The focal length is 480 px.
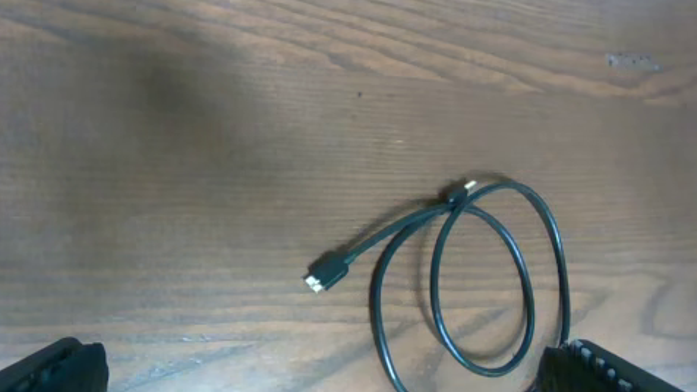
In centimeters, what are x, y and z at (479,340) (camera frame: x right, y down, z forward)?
(9.2, 10.2, 34.0)

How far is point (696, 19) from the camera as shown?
0.579 meters

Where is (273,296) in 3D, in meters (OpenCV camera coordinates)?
(-0.045, 0.060, 0.283)

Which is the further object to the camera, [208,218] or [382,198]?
[382,198]

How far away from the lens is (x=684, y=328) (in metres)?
0.441

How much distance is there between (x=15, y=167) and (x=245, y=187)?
122 mm

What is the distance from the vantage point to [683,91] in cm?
53.0

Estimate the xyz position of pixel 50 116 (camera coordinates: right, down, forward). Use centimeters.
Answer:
(-16.3, -4.4, 25.2)

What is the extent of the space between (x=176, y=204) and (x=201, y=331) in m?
0.074

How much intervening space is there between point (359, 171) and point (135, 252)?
152mm

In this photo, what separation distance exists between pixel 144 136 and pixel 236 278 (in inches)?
3.88

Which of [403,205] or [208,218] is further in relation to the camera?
[403,205]

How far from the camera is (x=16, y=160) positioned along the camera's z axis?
240 millimetres

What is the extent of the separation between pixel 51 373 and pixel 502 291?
0.329 metres

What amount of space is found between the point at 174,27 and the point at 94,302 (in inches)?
6.79

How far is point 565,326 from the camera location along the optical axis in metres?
0.374

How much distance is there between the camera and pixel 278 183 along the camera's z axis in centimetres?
30.1

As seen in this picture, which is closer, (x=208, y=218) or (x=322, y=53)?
(x=208, y=218)

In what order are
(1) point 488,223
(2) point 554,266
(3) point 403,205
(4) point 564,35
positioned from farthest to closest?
(4) point 564,35, (2) point 554,266, (1) point 488,223, (3) point 403,205

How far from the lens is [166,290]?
0.846ft

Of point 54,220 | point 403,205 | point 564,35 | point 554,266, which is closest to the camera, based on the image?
point 54,220

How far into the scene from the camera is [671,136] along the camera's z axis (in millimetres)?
500

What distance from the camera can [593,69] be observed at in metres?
0.470
